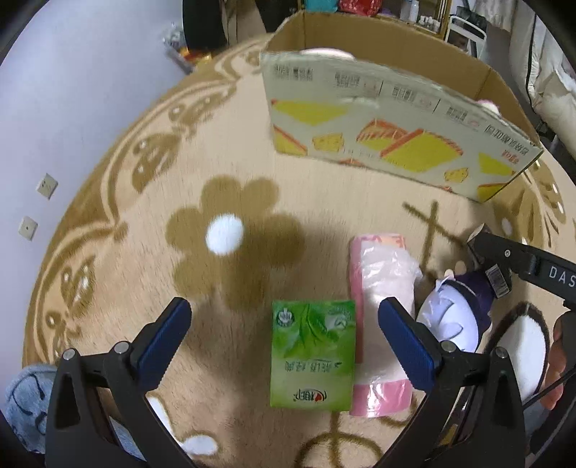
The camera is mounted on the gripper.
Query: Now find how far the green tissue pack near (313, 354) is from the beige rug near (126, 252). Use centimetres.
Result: About 18.7 centimetres
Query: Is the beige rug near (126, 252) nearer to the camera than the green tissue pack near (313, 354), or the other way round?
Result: The green tissue pack
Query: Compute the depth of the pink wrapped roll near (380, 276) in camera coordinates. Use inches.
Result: About 5.6 inches
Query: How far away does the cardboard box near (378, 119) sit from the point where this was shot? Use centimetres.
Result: About 13.7 centimetres
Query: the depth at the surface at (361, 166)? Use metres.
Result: About 0.196 metres
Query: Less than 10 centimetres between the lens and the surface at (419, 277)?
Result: No
